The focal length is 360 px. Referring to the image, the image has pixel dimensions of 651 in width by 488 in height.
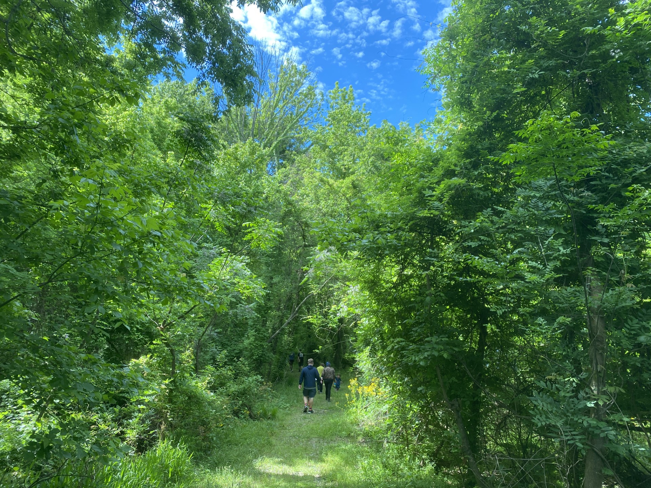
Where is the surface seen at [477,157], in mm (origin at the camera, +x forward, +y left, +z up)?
(5047, -2155, 1225)

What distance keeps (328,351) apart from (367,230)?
56.1ft

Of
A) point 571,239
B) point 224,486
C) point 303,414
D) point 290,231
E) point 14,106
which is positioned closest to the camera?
point 571,239

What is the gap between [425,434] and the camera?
5.41 meters

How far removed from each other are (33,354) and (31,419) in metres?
1.96

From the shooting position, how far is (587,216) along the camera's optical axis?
417 centimetres

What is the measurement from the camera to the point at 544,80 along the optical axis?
16.0 feet

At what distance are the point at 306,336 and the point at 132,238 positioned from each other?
18807mm

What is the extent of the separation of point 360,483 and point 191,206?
16.6 feet

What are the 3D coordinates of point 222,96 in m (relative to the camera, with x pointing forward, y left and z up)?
(5.57, 1.60, 2.30)

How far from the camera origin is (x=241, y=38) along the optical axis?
5266mm

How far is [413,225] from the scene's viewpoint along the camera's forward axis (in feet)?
17.1

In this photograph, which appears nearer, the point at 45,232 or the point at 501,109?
the point at 45,232

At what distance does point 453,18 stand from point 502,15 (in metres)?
0.80

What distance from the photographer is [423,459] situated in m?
5.70

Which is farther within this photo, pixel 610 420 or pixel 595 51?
pixel 595 51

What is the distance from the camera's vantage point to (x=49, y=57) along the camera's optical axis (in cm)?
375

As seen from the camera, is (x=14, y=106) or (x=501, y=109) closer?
(x=501, y=109)

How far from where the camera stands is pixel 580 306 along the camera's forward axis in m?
3.67

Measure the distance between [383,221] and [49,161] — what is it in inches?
155

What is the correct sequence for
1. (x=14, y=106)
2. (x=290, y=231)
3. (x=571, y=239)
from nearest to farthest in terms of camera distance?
(x=571, y=239) → (x=14, y=106) → (x=290, y=231)

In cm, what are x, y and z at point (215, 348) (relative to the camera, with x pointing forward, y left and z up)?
(1128, 349, -331)

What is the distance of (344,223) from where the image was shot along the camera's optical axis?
5.01 meters
